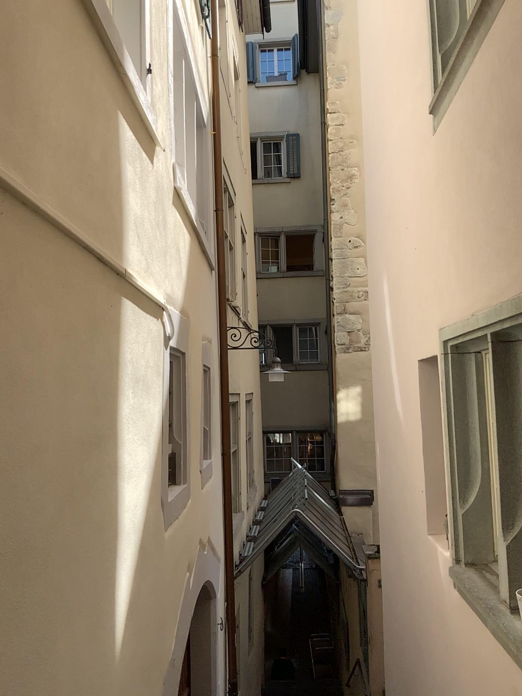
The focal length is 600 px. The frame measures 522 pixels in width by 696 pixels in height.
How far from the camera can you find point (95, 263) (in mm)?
2297

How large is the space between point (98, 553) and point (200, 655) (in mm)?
2603

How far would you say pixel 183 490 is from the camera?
425cm

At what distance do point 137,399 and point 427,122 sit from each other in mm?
2367

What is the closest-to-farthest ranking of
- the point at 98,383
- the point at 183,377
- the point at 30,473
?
the point at 30,473 → the point at 98,383 → the point at 183,377

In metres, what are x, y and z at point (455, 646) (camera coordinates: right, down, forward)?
(1.06, 1.63, 3.30)

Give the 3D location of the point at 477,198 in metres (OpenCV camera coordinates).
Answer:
(0.98, -0.67, 2.72)

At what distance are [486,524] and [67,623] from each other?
1.92 meters

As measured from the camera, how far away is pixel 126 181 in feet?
9.33

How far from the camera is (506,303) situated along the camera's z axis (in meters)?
2.39

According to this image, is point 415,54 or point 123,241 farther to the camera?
point 415,54

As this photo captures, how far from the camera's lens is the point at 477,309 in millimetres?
2758

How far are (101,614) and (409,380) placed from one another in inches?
119

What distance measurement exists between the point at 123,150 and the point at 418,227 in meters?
2.06

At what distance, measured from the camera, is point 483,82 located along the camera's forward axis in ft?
8.40

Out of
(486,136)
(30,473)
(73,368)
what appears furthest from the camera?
(486,136)

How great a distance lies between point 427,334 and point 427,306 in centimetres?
18

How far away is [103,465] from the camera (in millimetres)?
2396

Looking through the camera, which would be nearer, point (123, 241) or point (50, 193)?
point (50, 193)

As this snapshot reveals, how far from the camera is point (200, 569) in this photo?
462 centimetres

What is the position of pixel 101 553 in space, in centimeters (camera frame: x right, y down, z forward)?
(-62, 79, 234)

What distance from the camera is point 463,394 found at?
10.3 feet
